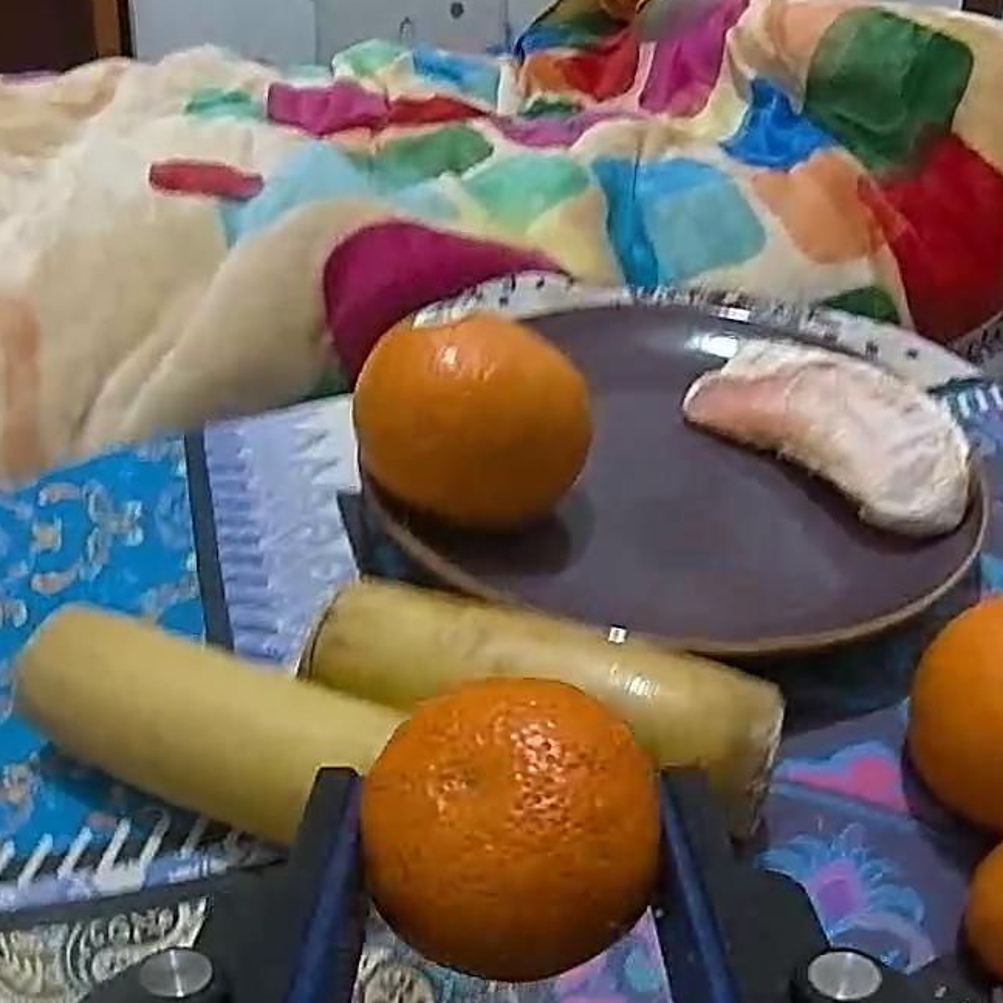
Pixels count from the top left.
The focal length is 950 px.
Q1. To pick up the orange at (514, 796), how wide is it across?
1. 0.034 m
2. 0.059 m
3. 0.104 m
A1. 1

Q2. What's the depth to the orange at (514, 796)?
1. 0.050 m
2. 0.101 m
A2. 2

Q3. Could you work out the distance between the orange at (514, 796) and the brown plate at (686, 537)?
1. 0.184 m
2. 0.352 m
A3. 1

